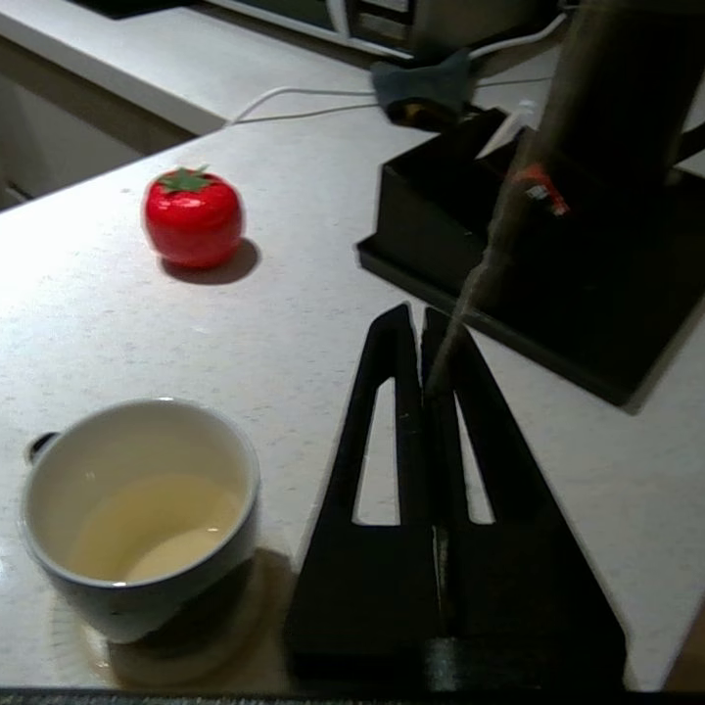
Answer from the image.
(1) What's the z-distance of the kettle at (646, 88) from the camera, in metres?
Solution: Looks like 0.507 metres.
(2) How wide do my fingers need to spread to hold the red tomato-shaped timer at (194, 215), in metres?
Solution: Around 0.073 metres across.
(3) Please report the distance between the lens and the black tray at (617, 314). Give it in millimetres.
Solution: That's 488 millimetres.
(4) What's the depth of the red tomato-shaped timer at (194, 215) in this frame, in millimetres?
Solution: Maybe 468 millimetres.
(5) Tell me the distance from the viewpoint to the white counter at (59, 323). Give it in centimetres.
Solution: Its depth is about 45.4 centimetres.
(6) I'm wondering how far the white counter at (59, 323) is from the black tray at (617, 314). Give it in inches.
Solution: My estimate is 16.3 inches.
